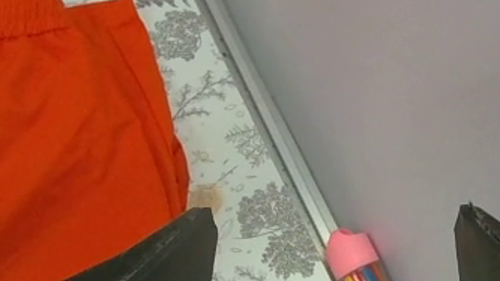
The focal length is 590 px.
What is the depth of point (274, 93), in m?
0.598
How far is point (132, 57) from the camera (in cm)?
53.8
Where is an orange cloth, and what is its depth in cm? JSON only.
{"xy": [20, 152], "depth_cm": 44.6}
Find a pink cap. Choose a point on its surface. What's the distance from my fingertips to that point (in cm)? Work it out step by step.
Where the fingertips would meet: pixel (334, 219), depth ≈ 14.9 cm
Pink cap: pixel (350, 250), depth ≈ 50.9 cm
Forward = object depth - fingertip depth = 50.9 - 14.9 = 36.0 cm
Right of the fingertips ≈ 1.1 cm
Down from the fingertips ≈ 7.3 cm
Distance = sqrt(forward^2 + right^2 + down^2) = sqrt(36.0^2 + 1.1^2 + 7.3^2) = 36.7 cm
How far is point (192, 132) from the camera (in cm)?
53.9
